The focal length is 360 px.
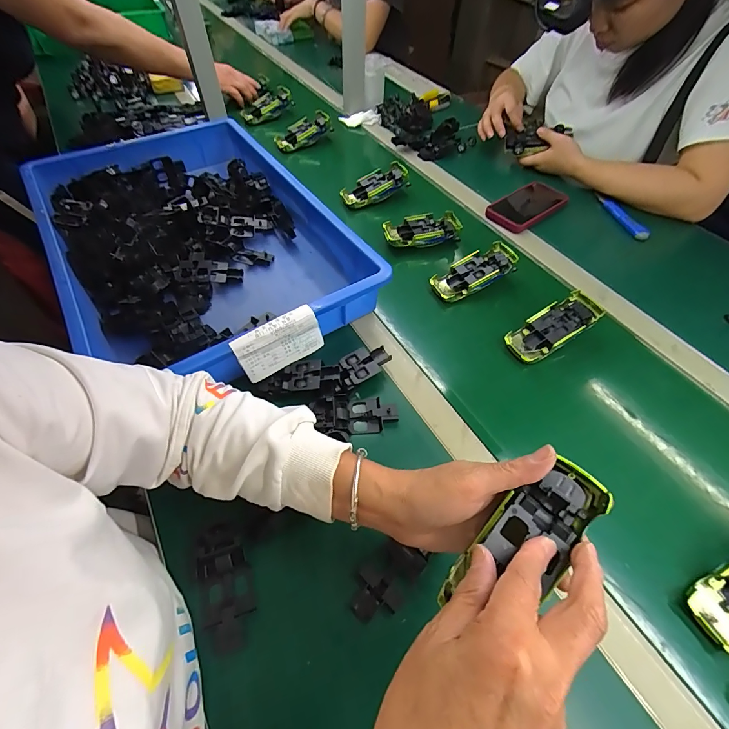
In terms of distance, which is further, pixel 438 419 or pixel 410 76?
pixel 410 76

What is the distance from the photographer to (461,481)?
0.247 metres

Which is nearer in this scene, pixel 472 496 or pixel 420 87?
pixel 472 496

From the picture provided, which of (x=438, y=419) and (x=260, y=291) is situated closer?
(x=438, y=419)

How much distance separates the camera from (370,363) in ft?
1.475

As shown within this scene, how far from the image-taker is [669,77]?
669 mm

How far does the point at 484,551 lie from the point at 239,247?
542 mm

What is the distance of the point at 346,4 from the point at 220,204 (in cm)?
54.4

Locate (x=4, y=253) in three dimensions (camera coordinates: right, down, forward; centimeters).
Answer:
(-103.2, -31.7, 103.5)

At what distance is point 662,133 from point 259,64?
1565mm

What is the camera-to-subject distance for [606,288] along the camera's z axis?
0.570 meters

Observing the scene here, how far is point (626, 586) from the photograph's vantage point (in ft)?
1.144

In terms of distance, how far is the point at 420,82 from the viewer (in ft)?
3.688

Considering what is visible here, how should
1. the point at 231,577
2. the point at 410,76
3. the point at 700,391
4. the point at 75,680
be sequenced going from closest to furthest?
the point at 75,680 → the point at 231,577 → the point at 700,391 → the point at 410,76

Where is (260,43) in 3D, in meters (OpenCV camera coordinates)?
(-0.388, -1.203, 1.352)

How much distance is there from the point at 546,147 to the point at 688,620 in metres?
0.812

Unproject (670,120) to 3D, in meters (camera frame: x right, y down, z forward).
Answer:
(0.594, -0.473, 0.700)

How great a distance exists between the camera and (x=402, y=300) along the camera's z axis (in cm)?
55.7

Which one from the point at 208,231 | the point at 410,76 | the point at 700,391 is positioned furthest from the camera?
the point at 410,76

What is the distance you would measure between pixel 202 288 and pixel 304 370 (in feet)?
0.687

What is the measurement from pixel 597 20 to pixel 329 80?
0.896 metres

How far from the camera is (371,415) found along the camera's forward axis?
425mm

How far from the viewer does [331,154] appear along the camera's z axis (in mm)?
879
